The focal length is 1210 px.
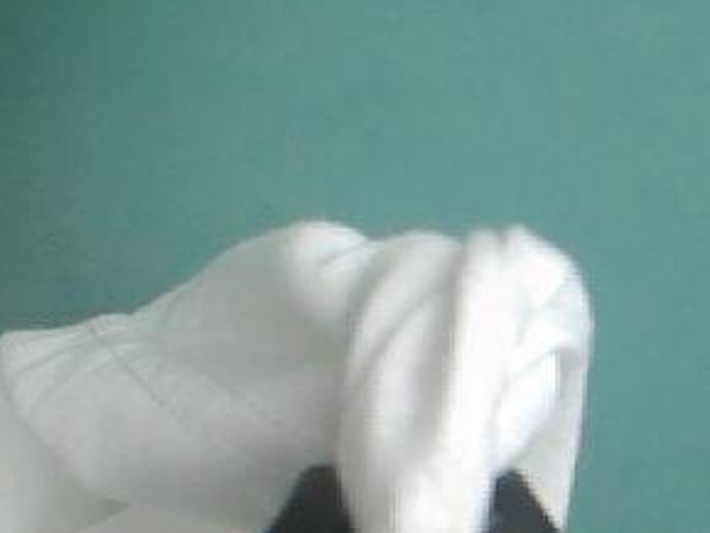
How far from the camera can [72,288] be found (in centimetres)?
25.0

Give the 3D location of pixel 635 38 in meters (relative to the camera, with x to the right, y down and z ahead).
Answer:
(0.064, -0.052, 0.274)

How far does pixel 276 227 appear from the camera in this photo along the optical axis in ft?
0.84

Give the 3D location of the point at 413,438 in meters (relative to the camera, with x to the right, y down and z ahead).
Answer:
(0.005, 0.015, 0.105)

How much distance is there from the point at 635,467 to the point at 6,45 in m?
0.16

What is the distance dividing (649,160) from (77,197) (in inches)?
4.92

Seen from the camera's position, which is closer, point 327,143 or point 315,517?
point 315,517

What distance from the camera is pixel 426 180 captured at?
0.26 meters

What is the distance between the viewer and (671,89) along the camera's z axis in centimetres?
27.3

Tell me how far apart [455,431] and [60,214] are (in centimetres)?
16.5

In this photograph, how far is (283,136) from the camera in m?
0.26

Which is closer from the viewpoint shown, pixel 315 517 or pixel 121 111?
pixel 315 517

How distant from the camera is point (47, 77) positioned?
10.08 inches

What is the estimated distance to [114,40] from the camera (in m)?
0.26

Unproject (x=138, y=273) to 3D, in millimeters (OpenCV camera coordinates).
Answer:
(-44, 1, 252)

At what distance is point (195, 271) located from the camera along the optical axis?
0.833 ft

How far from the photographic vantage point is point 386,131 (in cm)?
26.4

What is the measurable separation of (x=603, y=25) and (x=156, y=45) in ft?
0.33

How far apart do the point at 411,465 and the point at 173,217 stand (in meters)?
0.16

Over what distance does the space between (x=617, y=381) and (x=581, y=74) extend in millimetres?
69
